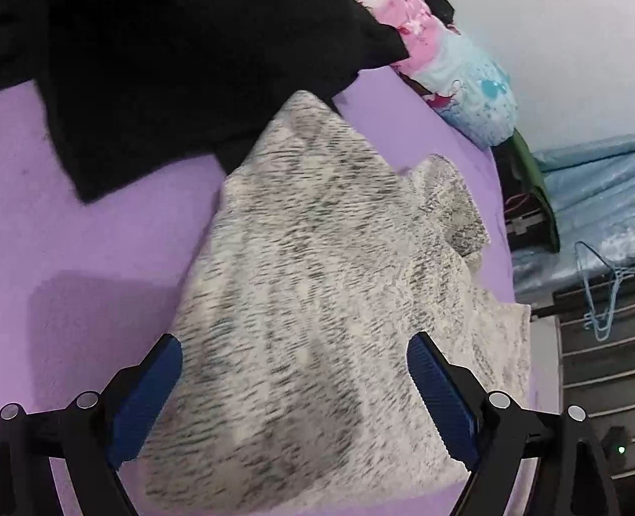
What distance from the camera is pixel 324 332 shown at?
186 millimetres

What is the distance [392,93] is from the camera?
0.553m

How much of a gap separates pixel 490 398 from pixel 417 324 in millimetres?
191

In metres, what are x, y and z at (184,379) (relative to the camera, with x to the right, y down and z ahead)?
(-0.051, 0.047, 0.106)

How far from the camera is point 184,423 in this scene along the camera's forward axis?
0.315 ft

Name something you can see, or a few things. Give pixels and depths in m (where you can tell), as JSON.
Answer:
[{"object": "blue hanger", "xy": [605, 289]}, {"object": "sweater", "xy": [320, 313], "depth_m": 0.196}]

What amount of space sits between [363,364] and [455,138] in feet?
2.497

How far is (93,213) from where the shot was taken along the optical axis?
0.491 feet

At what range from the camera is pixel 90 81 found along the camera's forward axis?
145mm

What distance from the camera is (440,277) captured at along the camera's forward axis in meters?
0.299

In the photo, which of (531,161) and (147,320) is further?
(531,161)

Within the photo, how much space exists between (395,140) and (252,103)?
1.007 ft

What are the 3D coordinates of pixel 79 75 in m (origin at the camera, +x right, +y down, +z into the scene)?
(-0.162, -0.130, 0.139)

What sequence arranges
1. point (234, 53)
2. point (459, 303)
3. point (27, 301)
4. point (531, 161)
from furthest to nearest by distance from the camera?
point (531, 161), point (459, 303), point (234, 53), point (27, 301)

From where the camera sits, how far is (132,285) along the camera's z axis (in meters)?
0.155

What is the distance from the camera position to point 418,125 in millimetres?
584

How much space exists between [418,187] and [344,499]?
13.51 inches

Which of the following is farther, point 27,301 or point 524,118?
point 524,118
